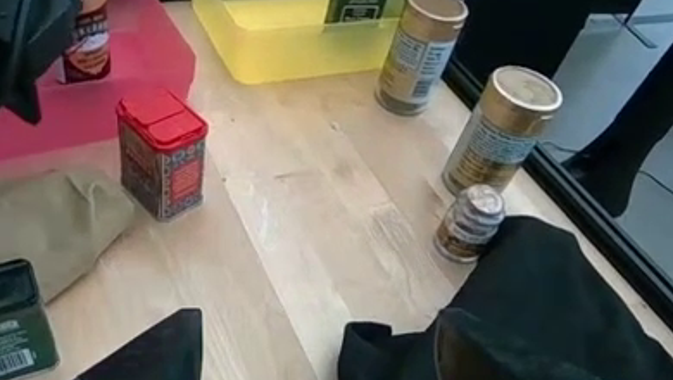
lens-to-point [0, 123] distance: 42.0 cm.
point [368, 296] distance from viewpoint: 43.6 cm.
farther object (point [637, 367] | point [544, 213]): Point [544, 213].
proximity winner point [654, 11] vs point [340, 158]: Point [340, 158].
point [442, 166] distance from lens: 56.8 cm.
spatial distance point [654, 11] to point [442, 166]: 328.2 cm.
